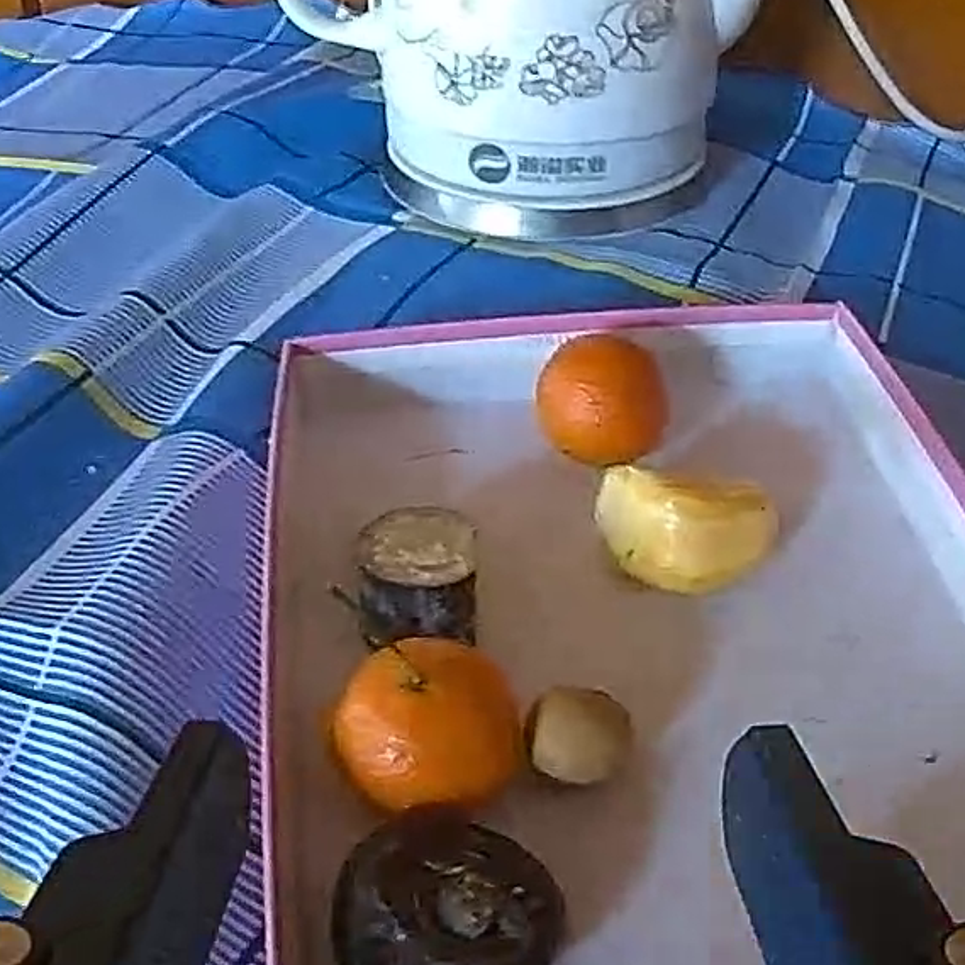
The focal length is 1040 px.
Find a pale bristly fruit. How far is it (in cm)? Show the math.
Position in the image: (674, 529)
Endpoints: (596, 520), (771, 546)
Apparent size = sqrt((771 - 596)**2 + (546 - 520)**2) = 177 px
Physical size ~ 4.7 cm
Depth = focal length * physical size / apparent size = 1040 * 4.7 / 177 = 27.6 cm
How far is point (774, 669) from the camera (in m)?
0.257
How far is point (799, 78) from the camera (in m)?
0.546
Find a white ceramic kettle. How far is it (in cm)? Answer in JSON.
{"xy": [552, 24], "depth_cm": 37.5}
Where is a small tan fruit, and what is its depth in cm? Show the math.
Position in the image: (579, 736)
Endpoints: (528, 736), (633, 736)
Apparent size = 633 - 528 = 105 px
Physical size ~ 2.4 cm
Depth = focal length * physical size / apparent size = 1040 * 2.4 / 105 = 23.8 cm
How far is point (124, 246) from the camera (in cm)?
41.7
